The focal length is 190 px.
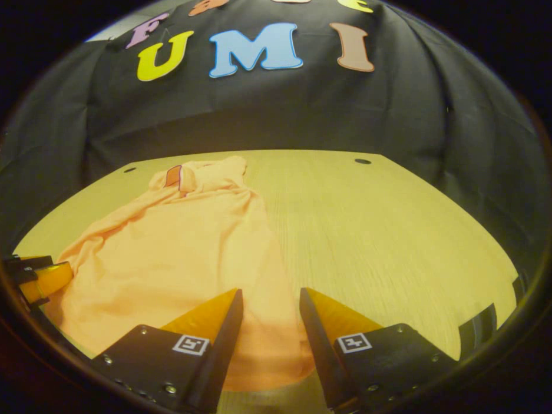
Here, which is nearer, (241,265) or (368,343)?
(368,343)

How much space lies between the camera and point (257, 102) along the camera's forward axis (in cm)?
57.3

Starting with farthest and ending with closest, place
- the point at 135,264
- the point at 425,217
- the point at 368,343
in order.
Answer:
1. the point at 425,217
2. the point at 135,264
3. the point at 368,343

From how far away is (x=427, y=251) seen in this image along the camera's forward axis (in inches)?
7.79

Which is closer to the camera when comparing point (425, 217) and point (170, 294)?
point (170, 294)

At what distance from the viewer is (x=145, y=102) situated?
0.540 metres

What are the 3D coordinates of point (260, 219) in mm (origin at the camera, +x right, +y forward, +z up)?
(-21, 262, -20)

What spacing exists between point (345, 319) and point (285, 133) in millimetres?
666

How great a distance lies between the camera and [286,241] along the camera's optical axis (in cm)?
23.3

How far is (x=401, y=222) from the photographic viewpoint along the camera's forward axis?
0.863 ft

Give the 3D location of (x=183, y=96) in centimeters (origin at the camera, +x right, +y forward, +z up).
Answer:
(-35.6, 55.3, 49.7)

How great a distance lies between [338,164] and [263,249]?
411 millimetres

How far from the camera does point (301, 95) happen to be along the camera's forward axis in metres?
0.552

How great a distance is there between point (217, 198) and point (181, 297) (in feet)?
0.639

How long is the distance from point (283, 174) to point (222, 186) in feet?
0.571

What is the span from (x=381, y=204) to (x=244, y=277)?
283mm

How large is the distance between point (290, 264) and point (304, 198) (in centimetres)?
16.6

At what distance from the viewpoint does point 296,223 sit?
10.53 inches

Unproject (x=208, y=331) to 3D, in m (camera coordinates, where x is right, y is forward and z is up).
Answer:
(-0.037, 0.078, -0.078)

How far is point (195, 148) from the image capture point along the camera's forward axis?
67.5cm

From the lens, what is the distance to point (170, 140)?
65.2cm

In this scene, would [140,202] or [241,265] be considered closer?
[241,265]

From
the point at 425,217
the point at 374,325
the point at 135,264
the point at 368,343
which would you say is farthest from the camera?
the point at 425,217
